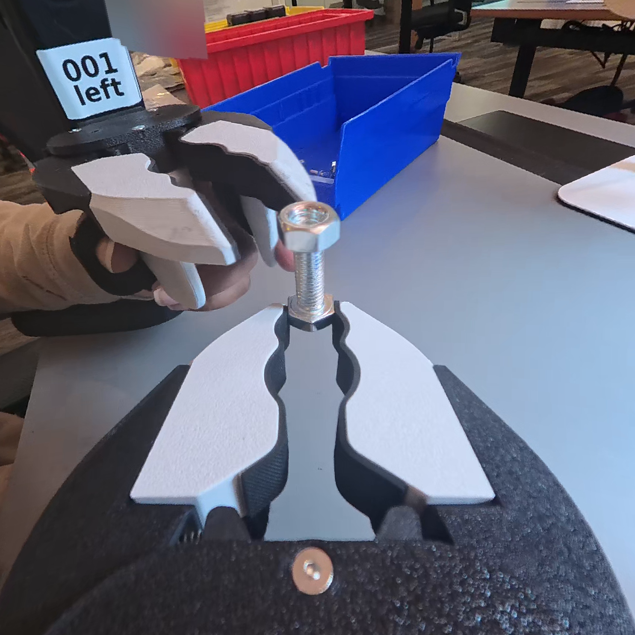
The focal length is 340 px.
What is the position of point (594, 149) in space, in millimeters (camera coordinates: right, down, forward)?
(349, -211, 448)

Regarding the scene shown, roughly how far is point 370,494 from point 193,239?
0.265 feet

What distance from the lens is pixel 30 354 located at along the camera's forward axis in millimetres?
408

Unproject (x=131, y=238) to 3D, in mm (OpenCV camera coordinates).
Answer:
(-61, -25, 112)

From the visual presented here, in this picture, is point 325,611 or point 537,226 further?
point 537,226

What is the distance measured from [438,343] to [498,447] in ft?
0.629

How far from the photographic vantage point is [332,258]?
350 mm

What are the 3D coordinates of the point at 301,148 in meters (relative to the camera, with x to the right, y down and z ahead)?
(-0.027, -0.275, 0.571)

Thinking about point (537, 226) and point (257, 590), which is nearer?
point (257, 590)

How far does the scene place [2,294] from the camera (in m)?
0.283

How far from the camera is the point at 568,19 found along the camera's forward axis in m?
1.447

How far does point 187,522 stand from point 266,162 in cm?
10.6

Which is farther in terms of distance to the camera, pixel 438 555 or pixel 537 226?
pixel 537 226

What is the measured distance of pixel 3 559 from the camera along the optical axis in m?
0.182

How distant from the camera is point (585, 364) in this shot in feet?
0.753

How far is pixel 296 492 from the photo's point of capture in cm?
19.2

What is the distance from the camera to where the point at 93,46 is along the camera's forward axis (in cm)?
16.2

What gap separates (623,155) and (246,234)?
0.499 metres

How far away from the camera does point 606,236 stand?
1.055 feet

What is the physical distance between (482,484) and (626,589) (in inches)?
6.20
